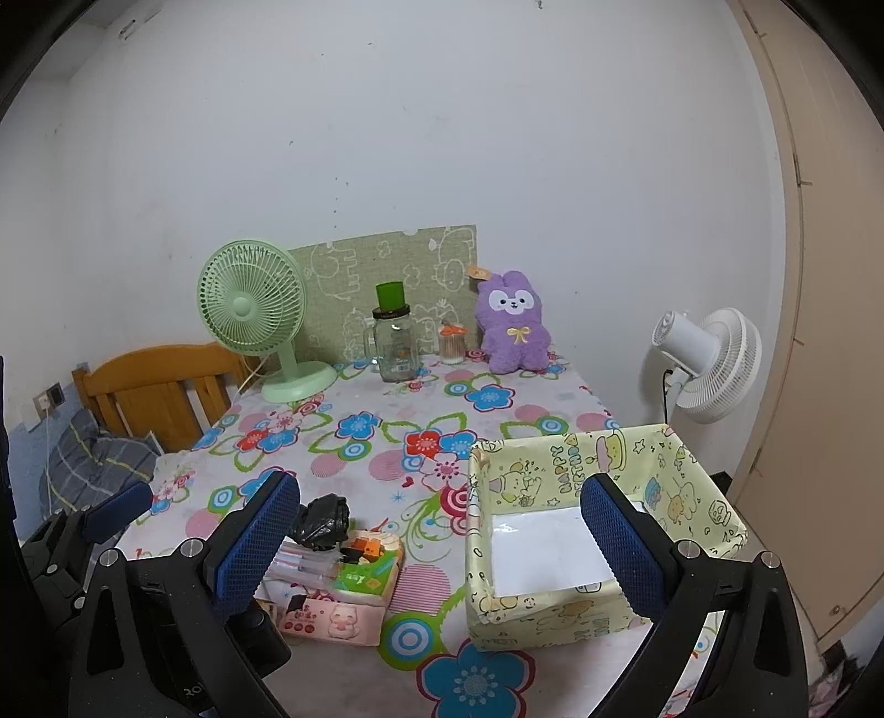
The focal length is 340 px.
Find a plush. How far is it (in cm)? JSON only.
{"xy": [511, 323], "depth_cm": 63.2}
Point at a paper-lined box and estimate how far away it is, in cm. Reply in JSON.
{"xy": [543, 550], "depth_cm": 27.1}
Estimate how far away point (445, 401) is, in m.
0.569
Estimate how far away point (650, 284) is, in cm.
71.7
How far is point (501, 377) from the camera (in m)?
0.628
